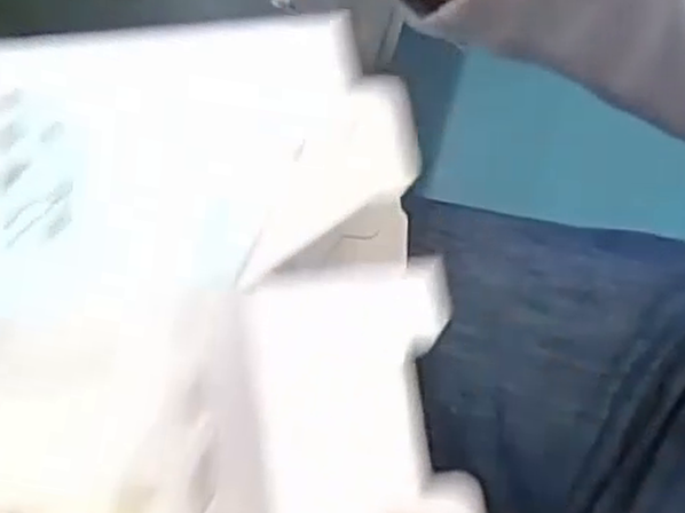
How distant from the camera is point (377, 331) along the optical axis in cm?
17.3

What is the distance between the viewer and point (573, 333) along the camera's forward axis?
1.450 feet

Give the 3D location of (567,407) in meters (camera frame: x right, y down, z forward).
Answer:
(0.110, 0.074, 0.443)

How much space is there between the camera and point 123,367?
0.541 feet

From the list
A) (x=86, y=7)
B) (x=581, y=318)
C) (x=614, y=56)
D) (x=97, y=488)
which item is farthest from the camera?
(x=581, y=318)

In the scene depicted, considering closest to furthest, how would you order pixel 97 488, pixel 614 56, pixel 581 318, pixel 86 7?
pixel 97 488 < pixel 614 56 < pixel 86 7 < pixel 581 318

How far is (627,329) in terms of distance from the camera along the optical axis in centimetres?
44.3

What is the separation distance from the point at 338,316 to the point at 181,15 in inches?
8.95

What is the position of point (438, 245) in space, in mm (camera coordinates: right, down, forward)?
(49, -6, 461)

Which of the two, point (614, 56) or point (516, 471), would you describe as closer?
point (614, 56)

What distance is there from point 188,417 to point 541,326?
1.003 ft

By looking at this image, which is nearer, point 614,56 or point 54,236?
point 54,236

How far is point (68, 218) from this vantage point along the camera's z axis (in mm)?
173

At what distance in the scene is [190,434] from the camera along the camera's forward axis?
0.537ft

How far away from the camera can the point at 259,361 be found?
0.170 meters

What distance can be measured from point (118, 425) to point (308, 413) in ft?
0.113

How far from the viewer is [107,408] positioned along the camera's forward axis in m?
0.162

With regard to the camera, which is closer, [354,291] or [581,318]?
[354,291]

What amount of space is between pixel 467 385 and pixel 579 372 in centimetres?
5.4

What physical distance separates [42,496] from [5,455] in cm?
1.0

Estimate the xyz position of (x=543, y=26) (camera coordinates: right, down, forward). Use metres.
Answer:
(0.061, -0.070, 0.276)

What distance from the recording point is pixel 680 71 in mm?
304
